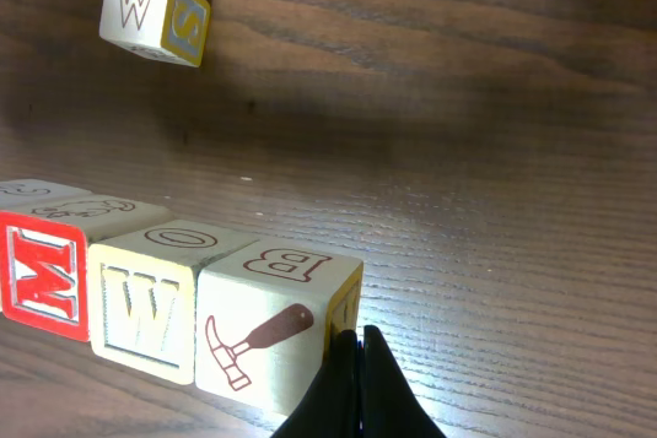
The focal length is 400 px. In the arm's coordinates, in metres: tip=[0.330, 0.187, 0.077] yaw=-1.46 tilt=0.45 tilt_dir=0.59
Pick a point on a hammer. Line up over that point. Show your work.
Hammer: at (290, 322)
Spot straight below the gripper: (390, 288)
Gap right in the picture ≈ -0.009 m
Gap up in the picture ≈ 0.013 m, ignoring height (the point only appears below the landing spot because of the viewpoint)
Picture right, in the arm's axes = (cos(yaw), sin(yaw)) = (cos(-1.46), sin(-1.46)) = (0.111, -0.994)
Picture up, in the arm's axes = (-sin(yaw), cos(yaw)) = (0.994, 0.111)
Move = gap right × picture right + gap up × picture up = -0.009 × (0.111, -0.994) + 0.013 × (0.994, 0.111) = (0.012, 0.010) m
New position = tip + move = (0.330, 0.187) + (0.012, 0.010) = (0.342, 0.197) m
Distance to move = √(0.012² + 0.010²) = 0.016 m
Lined up already (within 0.02 m)? 0.016 < 0.02, so yes
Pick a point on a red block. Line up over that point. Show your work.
Red block: at (41, 245)
Spot straight below the gripper: (390, 288)
Gap right in the picture ≈ -0.079 m
Gap up in the picture ≈ 0.027 m
Picture right, in the arm's axes = (cos(yaw), sin(yaw)) = (cos(-1.46), sin(-1.46)) = (0.111, -0.994)
Picture up, in the arm's axes = (-sin(yaw), cos(yaw)) = (0.994, 0.111)
Move = gap right × picture right + gap up × picture up = -0.079 × (0.111, -0.994) + 0.027 × (0.994, 0.111) = (0.018, 0.082) m
New position = tip + move = (0.330, 0.187) + (0.018, 0.082) = (0.348, 0.269) m
Distance to move = √(0.018² + 0.082²) = 0.084 m
Lined up already (within 0.02 m)? 0.084 ≥ 0.02, so no
